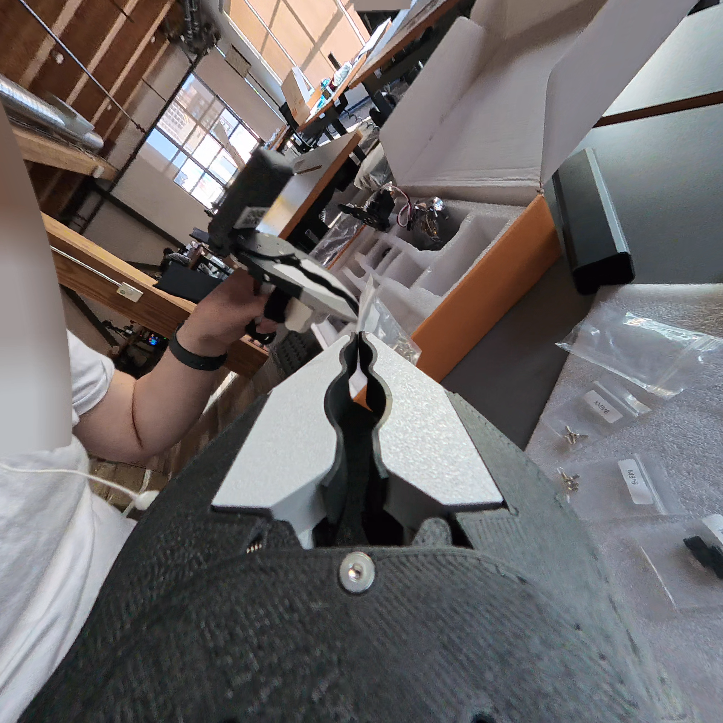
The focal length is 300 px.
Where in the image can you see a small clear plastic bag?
(377, 313)

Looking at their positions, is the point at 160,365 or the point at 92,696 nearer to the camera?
the point at 92,696

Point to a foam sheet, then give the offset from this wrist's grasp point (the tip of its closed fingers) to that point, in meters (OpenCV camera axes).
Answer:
(665, 450), offset (0.214, 0.075, 0.059)

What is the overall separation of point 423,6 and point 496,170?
1931mm

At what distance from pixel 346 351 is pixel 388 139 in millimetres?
562

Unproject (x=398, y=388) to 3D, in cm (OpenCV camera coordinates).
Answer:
(1.2, 0.9, 9.7)

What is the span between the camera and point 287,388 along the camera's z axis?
0.321ft

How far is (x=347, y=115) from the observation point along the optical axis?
4.433 metres

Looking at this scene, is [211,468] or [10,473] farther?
[10,473]

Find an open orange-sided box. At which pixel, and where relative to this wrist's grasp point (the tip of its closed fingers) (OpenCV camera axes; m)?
(485, 297), offset (0.139, -0.058, 0.183)

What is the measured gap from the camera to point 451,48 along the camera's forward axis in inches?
19.60

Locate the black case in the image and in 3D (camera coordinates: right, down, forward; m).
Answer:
[591,231], at (0.222, -0.126, 0.294)

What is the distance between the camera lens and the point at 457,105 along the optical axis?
524 mm

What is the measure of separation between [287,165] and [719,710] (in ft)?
1.511

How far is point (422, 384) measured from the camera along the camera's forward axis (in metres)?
0.099

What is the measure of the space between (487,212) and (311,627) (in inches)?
16.03

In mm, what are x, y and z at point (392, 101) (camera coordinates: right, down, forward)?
(278, -2328, 2712)

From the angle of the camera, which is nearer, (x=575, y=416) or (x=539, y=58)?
(x=575, y=416)

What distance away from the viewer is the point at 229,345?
37.2 centimetres

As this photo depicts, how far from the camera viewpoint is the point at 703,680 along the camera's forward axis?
0.523ft

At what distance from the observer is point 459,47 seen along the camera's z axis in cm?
50.0
